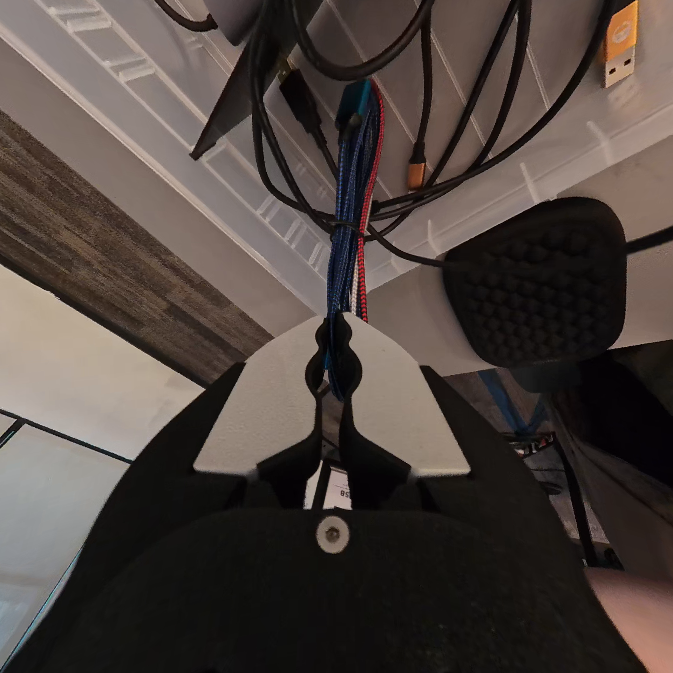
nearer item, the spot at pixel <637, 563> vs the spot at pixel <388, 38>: the spot at pixel <388, 38>
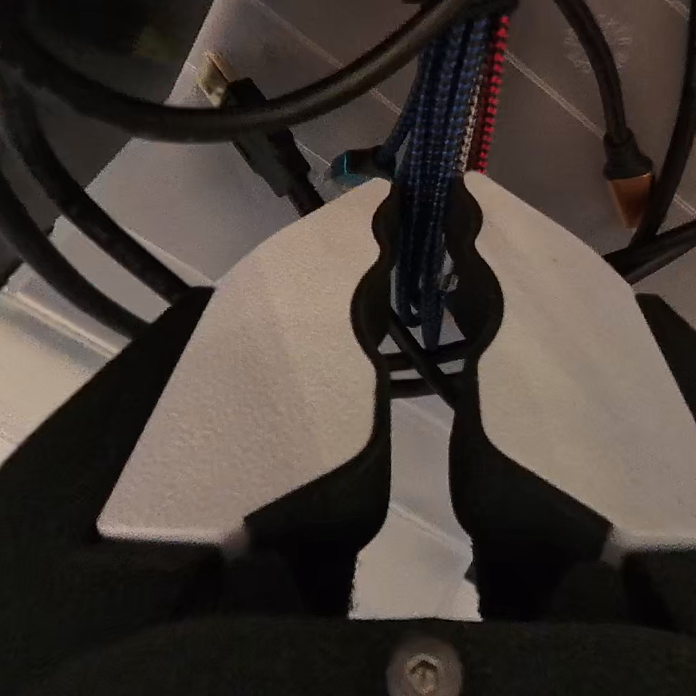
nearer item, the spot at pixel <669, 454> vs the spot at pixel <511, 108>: the spot at pixel <669, 454>
